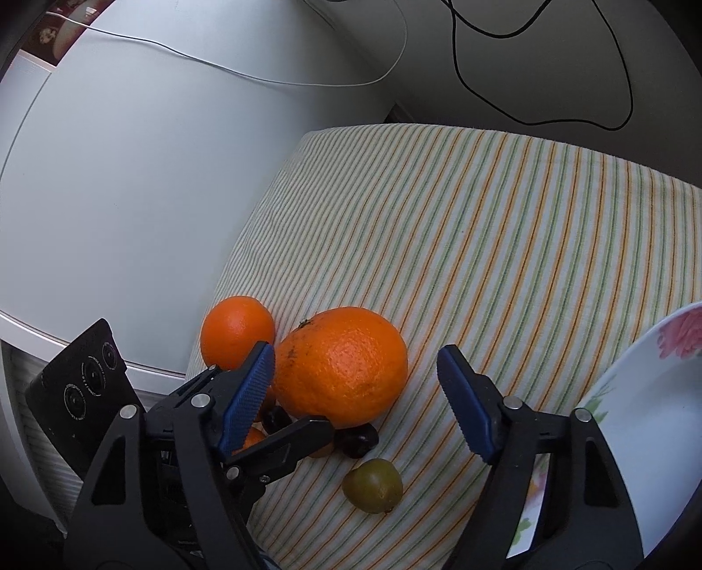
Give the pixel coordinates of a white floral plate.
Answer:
(649, 421)

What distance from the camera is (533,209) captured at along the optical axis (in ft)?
0.394

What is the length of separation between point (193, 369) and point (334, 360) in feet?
0.996

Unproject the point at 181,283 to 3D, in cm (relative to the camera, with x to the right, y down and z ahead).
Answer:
(-22.7, 0.8, 30.8)

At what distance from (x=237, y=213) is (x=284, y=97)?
6.95 inches

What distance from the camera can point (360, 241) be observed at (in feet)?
0.628

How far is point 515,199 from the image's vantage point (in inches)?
5.06

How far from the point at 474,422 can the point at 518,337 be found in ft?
0.186

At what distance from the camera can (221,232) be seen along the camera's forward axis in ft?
1.064

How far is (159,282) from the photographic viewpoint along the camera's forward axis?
286 millimetres

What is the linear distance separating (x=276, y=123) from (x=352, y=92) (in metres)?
0.147

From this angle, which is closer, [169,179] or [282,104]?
[169,179]

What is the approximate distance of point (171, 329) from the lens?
1.029 feet

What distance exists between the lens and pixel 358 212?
0.668 feet

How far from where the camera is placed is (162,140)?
0.229 m

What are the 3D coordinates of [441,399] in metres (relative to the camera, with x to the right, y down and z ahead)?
(0.044, 0.060, 0.121)

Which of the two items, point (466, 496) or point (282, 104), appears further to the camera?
point (282, 104)

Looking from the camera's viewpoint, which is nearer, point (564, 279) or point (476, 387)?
point (476, 387)
